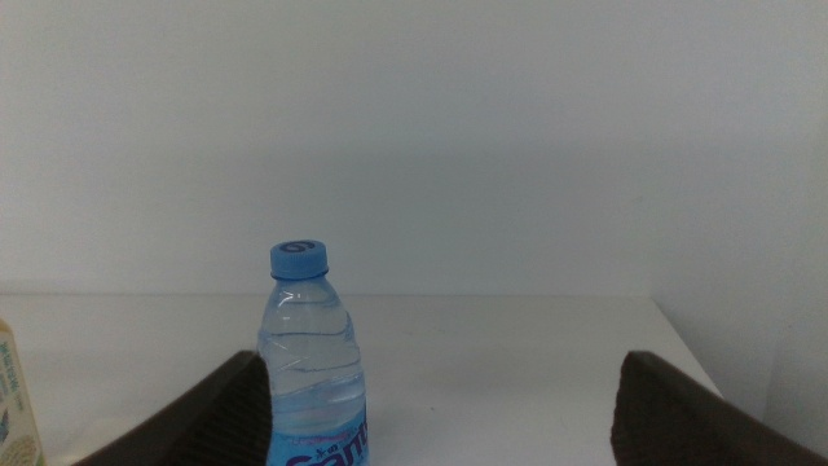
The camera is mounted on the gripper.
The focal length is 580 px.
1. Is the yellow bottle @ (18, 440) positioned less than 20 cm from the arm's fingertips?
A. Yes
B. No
B
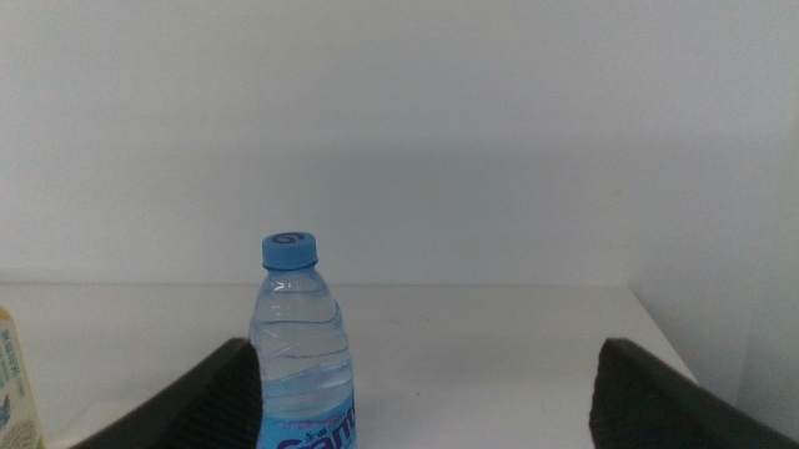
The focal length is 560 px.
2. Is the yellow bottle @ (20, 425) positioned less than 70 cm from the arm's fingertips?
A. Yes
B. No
A
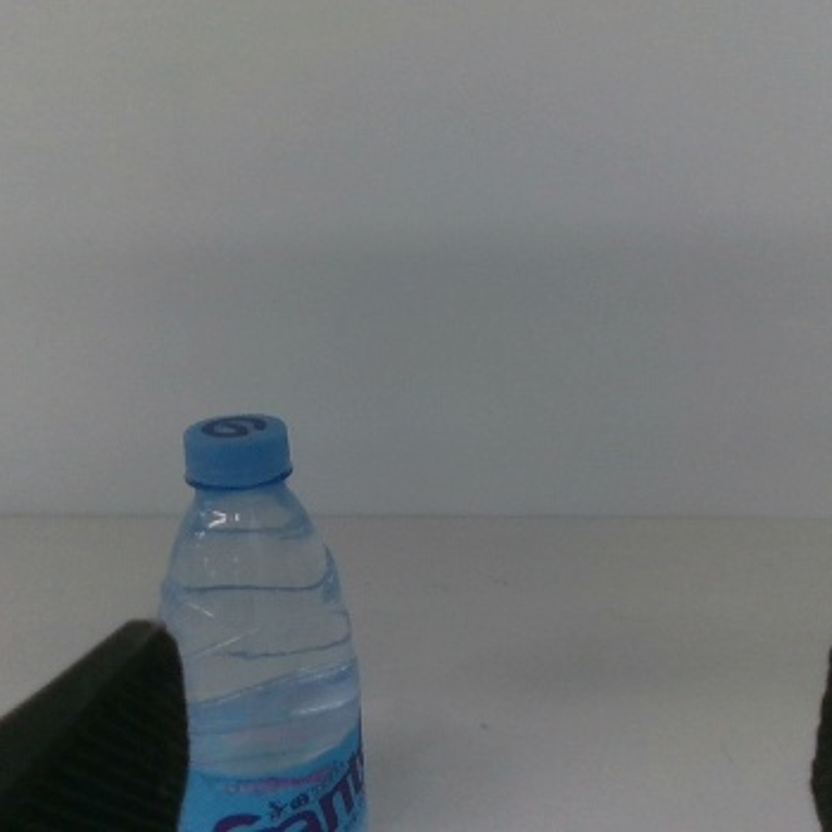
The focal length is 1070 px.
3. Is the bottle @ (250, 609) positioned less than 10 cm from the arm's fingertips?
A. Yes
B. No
B
